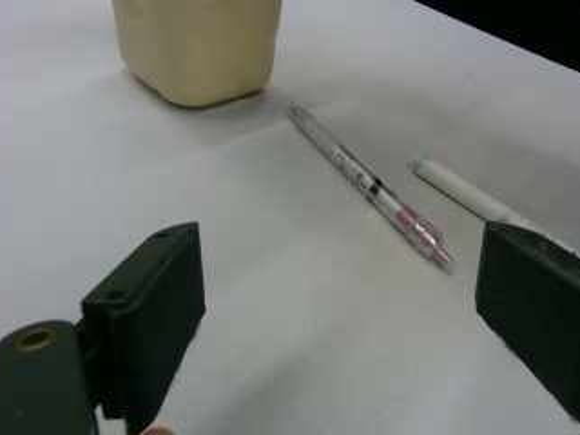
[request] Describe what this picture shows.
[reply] Two dark gripper jaws reach over a white surface holding a clear and pink pen, a slim white stick-like item, and the lower part of a cream-colored container.
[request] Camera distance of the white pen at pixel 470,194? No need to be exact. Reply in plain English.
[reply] Looking through the camera, the white pen at pixel 470,194 is about 22 cm away.
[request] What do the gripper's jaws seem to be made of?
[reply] They look like they are made of dark plastic or rubber.
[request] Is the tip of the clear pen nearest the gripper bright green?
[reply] No, that end is pink.
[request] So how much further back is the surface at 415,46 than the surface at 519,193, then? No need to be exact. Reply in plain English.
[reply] The camera's distance to the surface at 415,46 is greater than its distance to the surface at 519,193 by 17 cm.
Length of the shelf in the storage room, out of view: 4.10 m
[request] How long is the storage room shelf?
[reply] The storage room shelf is 4.10 m long.
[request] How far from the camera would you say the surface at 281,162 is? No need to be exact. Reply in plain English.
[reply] The camera depth at the surface at 281,162 is 23 cm.
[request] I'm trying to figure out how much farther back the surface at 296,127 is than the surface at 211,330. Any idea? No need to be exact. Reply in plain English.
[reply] The front-to-back separation from the surface at 211,330 back to the surface at 296,127 is 11 cm.
